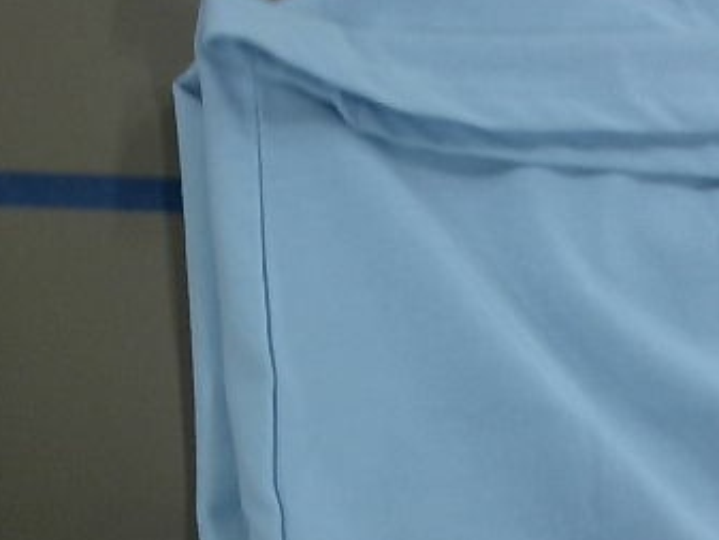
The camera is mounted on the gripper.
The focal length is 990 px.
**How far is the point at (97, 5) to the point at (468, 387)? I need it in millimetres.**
144

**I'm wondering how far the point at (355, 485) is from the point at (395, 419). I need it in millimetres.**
20

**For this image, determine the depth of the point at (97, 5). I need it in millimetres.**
272

